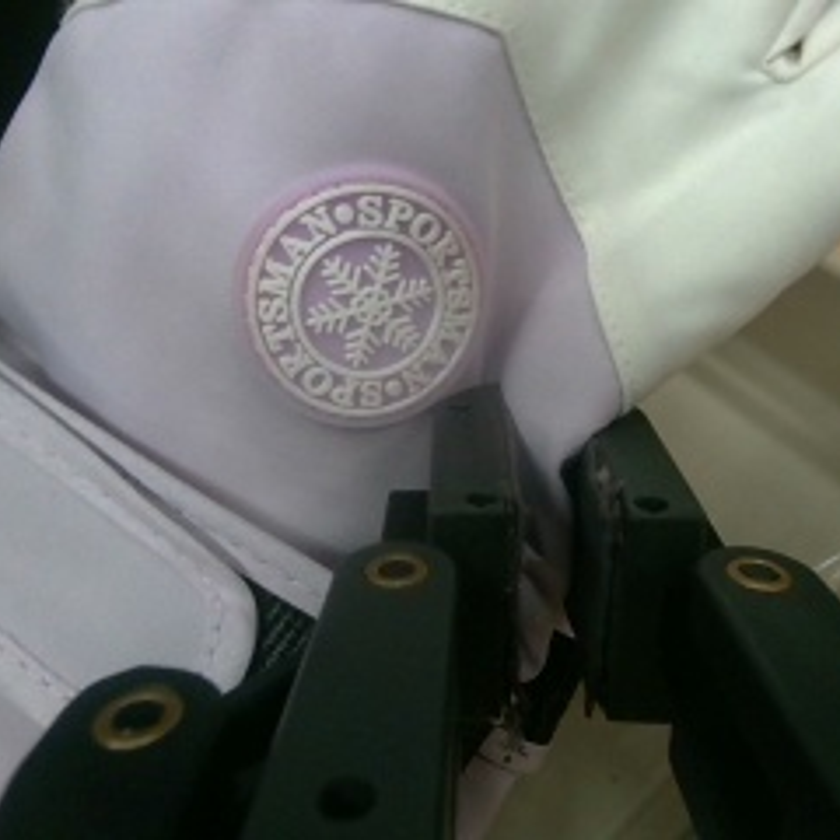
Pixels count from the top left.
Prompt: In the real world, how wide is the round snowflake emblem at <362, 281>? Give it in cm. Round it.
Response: 3

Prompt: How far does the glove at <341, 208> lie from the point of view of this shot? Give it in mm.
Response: 93

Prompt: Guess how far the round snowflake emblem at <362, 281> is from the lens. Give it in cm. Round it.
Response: 10

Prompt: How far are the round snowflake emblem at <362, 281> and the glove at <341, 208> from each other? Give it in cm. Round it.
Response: 1

